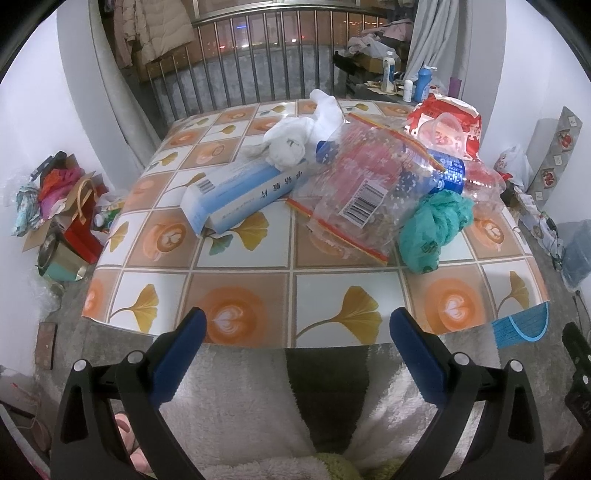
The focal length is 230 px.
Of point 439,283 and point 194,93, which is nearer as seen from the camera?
point 439,283

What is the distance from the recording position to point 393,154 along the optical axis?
7.85 inches

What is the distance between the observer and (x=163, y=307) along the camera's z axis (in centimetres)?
18.6

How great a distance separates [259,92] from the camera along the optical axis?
6.282 ft

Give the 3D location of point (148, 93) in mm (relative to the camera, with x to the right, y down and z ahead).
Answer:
(-1469, -1554, 1535)

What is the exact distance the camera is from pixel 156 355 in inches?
2.56

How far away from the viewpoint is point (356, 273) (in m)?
0.197

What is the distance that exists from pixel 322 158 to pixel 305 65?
226.5 centimetres

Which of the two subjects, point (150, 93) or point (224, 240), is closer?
point (224, 240)

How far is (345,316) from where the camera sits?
17.4cm

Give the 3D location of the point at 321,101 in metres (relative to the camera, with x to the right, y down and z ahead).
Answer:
(0.040, -0.218, 0.285)

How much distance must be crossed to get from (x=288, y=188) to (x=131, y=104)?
1418 mm

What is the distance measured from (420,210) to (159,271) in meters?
0.261

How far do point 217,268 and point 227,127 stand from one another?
14.45 inches

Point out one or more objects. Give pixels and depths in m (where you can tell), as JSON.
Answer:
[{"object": "clear zip bag", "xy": [365, 185]}, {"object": "red bag", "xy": [472, 126], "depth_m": 0.282}, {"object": "white crumpled cloth", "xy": [295, 136], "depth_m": 0.252}, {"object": "tiled-pattern table", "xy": [239, 291], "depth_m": 0.193}, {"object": "crushed clear bottle", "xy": [469, 173]}, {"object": "green plastic bag", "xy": [436, 225]}]

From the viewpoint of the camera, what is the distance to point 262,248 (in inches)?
8.69

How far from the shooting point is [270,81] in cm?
183.3

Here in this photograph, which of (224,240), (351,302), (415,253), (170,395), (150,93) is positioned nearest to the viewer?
(170,395)
